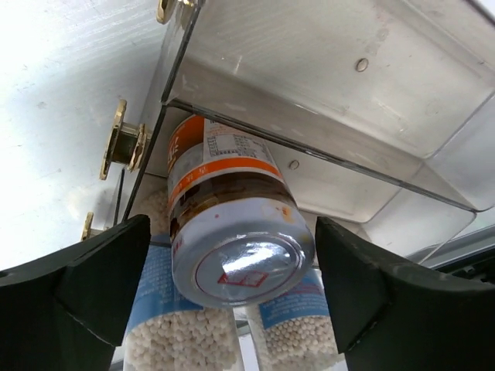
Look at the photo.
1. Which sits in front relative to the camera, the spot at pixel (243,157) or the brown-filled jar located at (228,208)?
the brown-filled jar located at (228,208)
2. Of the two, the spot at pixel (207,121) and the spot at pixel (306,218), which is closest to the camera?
the spot at pixel (207,121)
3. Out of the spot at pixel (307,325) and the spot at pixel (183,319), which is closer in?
the spot at pixel (183,319)
